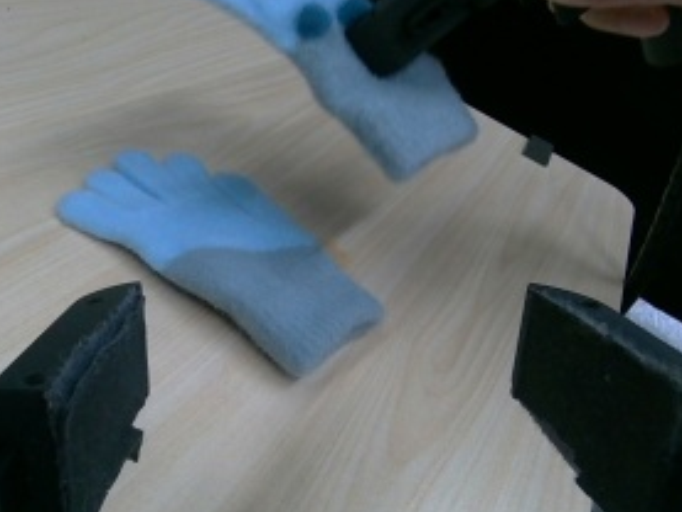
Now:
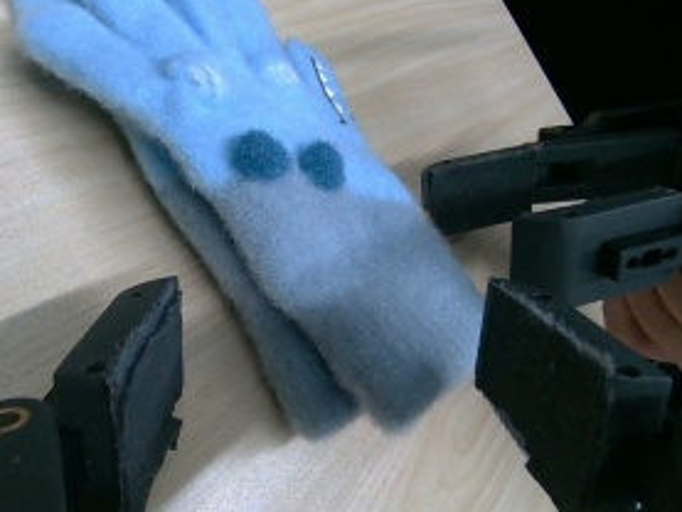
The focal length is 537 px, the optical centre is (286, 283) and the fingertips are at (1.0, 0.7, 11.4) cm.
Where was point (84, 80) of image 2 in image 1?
[95, 228]
